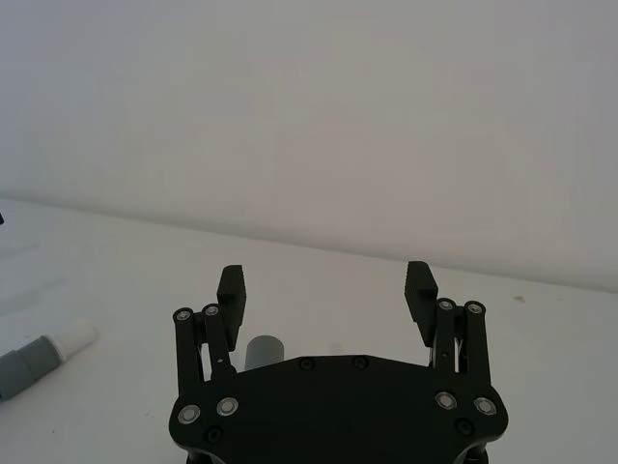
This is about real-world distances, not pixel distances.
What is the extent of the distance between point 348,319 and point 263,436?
272mm

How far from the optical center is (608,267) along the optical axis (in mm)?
439

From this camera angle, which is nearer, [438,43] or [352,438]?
[352,438]

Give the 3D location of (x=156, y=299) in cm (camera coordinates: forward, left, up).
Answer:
(37.7, 14.9, -6.6)

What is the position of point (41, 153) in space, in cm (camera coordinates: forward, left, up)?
(54.6, 38.5, 11.5)

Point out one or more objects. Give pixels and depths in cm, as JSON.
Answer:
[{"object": "white table", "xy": [541, 330], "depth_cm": 35.6}]

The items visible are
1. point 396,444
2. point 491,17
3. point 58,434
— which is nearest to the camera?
point 396,444

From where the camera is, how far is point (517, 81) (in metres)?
0.361

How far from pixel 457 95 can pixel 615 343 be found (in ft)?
0.903

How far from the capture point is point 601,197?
15.77 inches

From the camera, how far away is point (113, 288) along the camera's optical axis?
39.1 cm

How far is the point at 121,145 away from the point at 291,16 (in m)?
0.291

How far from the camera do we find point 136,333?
334 mm

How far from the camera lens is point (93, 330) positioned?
0.326 meters

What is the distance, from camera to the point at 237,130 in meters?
0.458

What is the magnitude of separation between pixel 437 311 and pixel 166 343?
25.4 centimetres

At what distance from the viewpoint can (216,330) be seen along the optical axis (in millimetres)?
144

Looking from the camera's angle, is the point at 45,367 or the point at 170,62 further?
the point at 170,62
